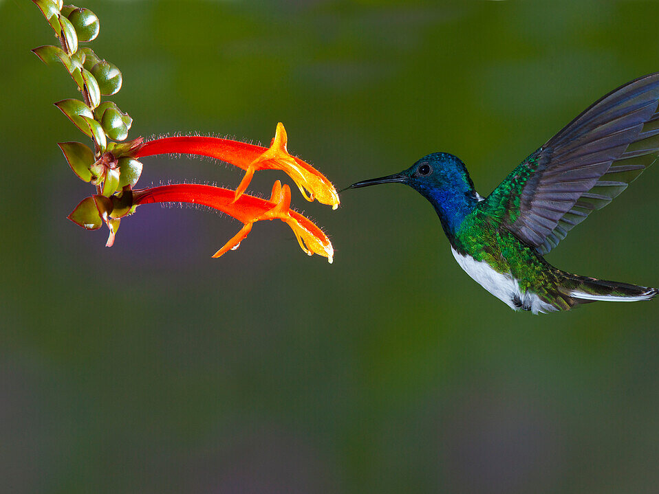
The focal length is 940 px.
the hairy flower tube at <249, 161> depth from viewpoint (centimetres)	25.5
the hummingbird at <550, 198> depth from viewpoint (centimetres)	30.1
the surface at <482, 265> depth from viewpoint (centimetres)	30.5
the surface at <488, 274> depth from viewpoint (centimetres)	30.5
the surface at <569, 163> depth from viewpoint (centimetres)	29.3
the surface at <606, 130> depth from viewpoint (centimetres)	27.9
